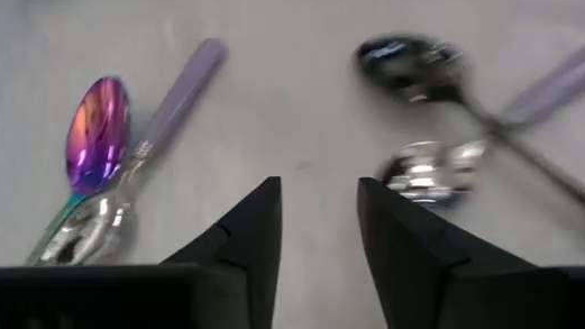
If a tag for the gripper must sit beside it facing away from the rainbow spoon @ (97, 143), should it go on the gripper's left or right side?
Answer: right
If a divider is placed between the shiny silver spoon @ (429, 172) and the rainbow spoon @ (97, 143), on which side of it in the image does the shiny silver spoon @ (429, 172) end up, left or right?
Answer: right
